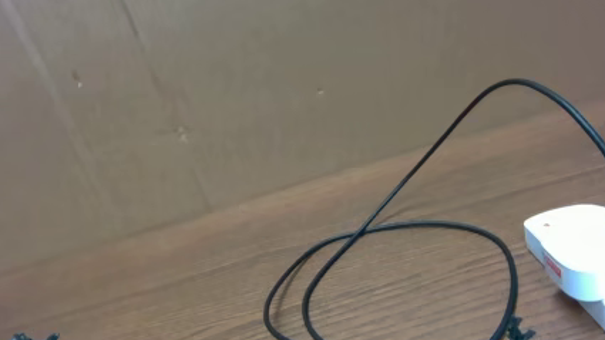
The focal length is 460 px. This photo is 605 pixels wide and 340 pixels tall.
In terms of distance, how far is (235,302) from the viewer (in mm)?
443

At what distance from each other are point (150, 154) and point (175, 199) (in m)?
0.075

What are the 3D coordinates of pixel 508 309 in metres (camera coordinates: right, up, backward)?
(0.149, -0.101, -0.335)

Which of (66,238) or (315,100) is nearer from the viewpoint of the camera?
(315,100)

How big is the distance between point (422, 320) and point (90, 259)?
0.490m

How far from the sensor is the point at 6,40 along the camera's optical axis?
56.6cm

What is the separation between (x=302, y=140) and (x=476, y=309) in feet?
1.125

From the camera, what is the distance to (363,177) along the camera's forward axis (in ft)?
1.990

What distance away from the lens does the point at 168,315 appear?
1.506 ft

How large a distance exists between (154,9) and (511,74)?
453 millimetres

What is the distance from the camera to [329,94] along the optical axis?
0.607 meters

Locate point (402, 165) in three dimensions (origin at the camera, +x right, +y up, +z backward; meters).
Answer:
(0.127, 0.005, -0.603)

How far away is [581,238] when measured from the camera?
31.8cm

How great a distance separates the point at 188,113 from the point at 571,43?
490mm

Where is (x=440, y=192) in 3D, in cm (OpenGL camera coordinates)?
(15.1, -2.6, -51.5)

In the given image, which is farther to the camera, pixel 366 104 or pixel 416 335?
pixel 366 104

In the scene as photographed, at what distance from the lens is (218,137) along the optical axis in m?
0.624

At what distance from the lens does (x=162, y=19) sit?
22.24 inches

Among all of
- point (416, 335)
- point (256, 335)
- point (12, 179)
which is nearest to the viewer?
point (416, 335)

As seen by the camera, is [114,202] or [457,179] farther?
[114,202]

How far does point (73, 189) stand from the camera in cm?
64.7

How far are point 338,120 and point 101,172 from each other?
0.337 meters

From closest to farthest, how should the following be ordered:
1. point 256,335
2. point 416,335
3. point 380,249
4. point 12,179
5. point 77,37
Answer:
point 416,335 → point 256,335 → point 380,249 → point 77,37 → point 12,179
